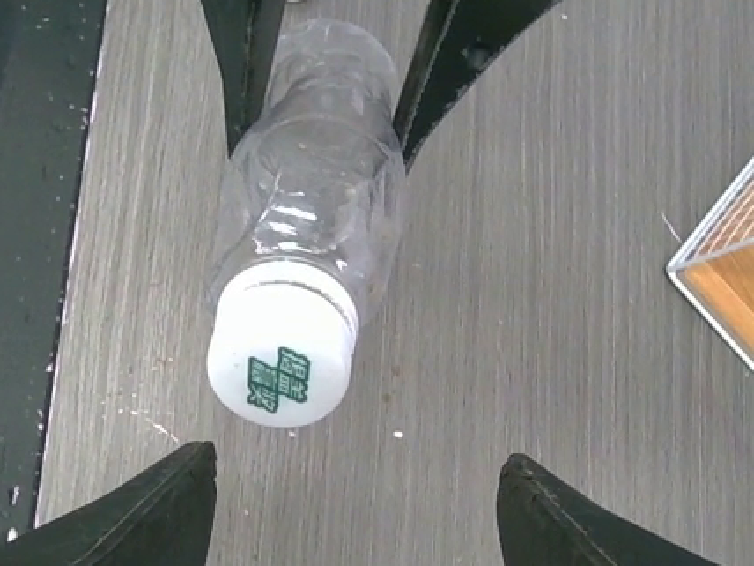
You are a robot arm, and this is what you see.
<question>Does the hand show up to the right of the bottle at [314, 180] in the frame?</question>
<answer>yes</answer>
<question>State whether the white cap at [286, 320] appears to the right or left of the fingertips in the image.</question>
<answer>left</answer>
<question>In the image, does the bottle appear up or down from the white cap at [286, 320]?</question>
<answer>up</answer>
